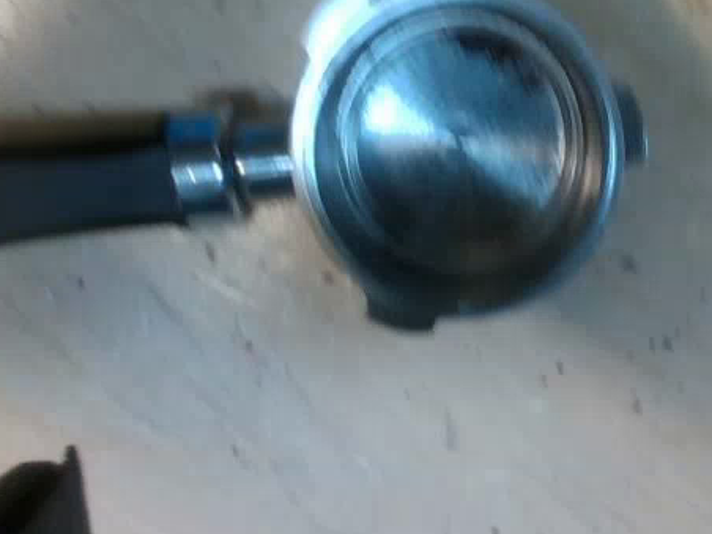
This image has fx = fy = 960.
Answer this for the image: the basket at <457, 144> closer to the camera than the spot at pixel <2, 244>? Answer: Yes.
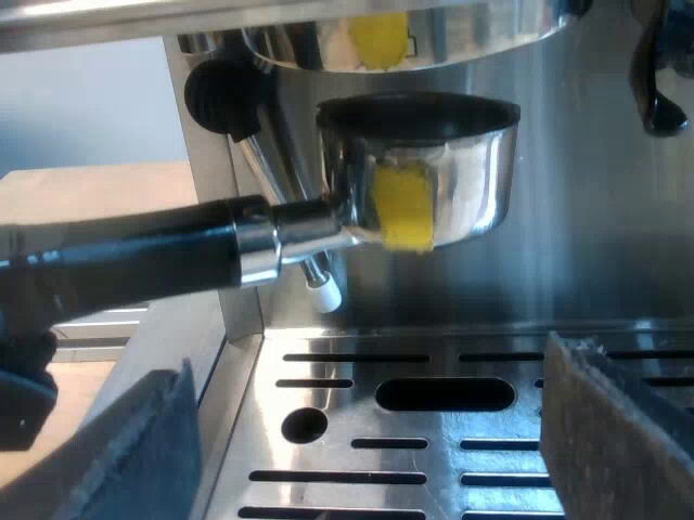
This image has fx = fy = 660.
Answer this for the image: the metal holder at <434, 184> closer to the camera than the slotted drip tray at <521, 444>? Answer: Yes.
